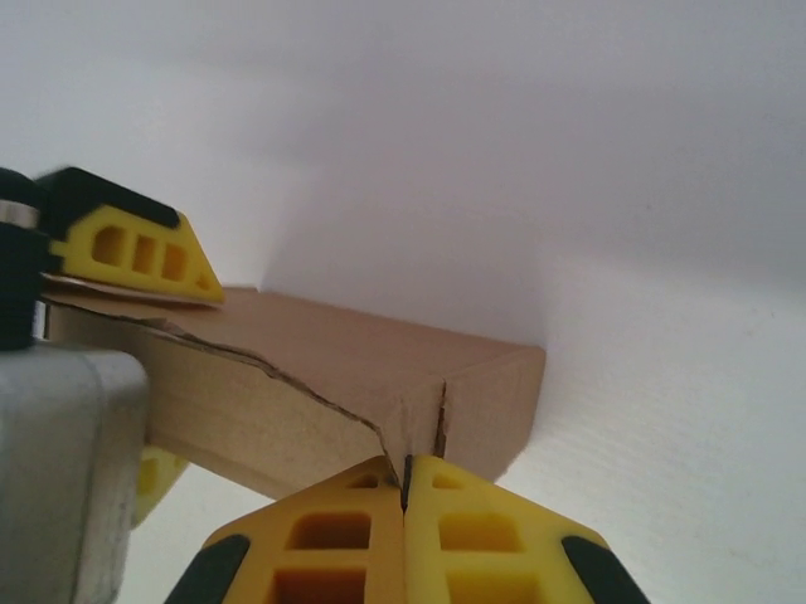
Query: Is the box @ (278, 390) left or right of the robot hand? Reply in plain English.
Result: Should be left.
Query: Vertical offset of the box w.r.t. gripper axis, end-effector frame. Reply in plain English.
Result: Looks like 0.012 metres up.
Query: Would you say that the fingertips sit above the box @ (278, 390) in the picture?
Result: No.
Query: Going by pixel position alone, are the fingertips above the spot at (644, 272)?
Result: No.
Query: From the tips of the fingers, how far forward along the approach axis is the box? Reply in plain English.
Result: Estimated 0.015 metres.
